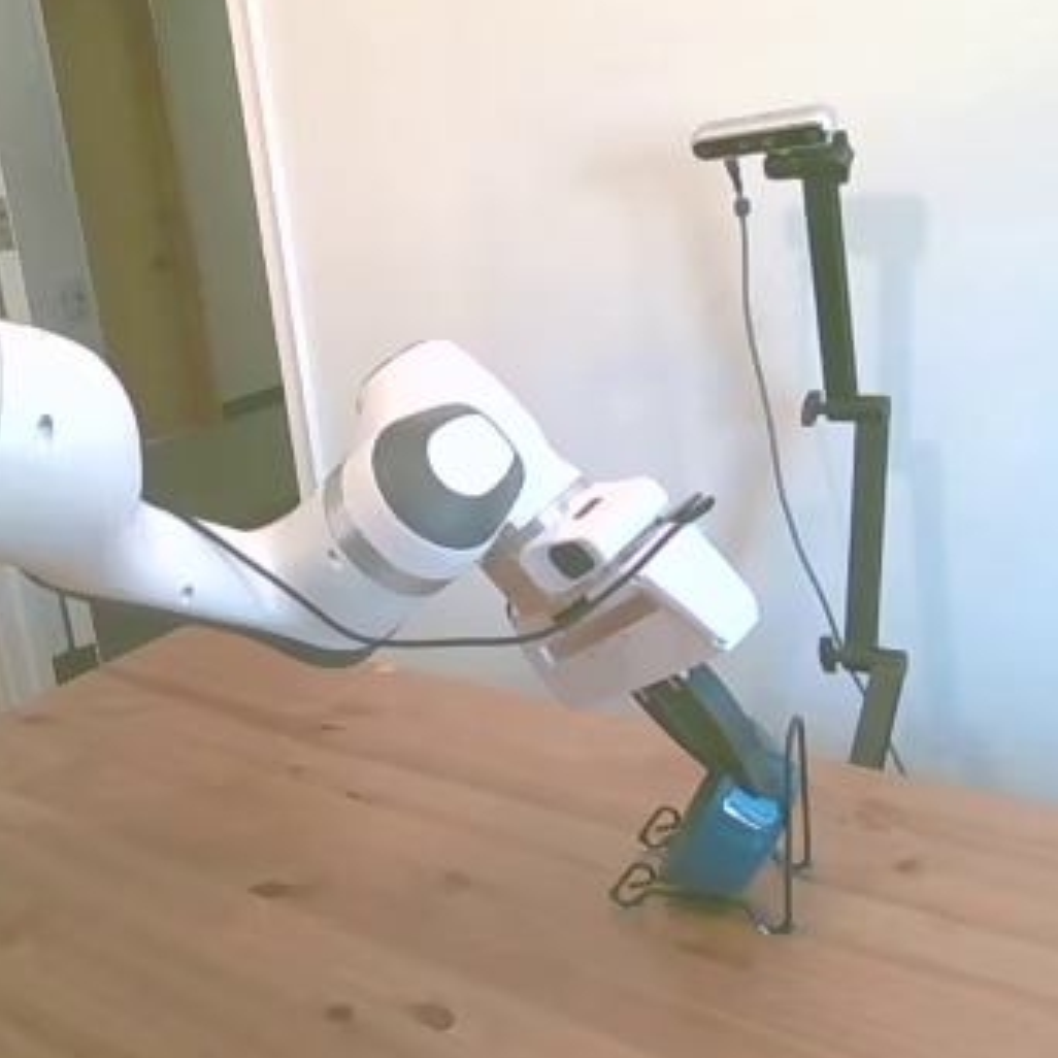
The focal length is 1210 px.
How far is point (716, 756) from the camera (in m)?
0.754
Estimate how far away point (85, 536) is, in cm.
55.9
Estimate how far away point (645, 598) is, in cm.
69.5
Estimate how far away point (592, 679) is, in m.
0.785
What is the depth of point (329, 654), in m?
0.728
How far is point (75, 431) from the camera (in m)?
0.530
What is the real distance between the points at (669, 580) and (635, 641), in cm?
7.1
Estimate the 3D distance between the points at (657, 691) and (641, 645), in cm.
5.4
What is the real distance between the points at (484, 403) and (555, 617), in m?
0.139
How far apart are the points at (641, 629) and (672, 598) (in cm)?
5.2
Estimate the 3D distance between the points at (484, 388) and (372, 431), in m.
0.098
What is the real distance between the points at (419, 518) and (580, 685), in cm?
22.3
